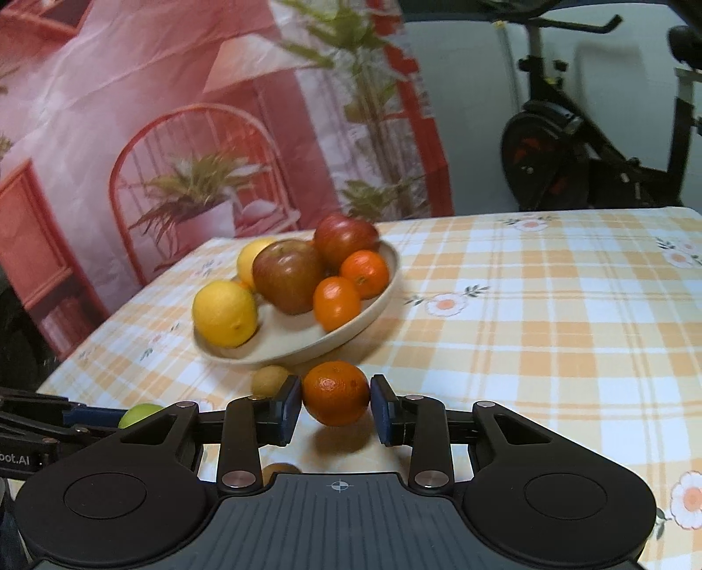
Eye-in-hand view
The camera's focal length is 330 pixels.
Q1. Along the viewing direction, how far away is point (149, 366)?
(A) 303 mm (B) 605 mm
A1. A

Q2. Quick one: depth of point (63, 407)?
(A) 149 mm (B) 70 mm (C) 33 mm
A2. A

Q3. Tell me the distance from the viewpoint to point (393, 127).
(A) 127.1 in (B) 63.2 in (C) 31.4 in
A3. C

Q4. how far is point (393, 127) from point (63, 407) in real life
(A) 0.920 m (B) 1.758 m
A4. A

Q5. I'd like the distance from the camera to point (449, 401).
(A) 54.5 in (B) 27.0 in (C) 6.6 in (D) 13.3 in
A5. C

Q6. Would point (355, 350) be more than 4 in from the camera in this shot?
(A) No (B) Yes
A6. B

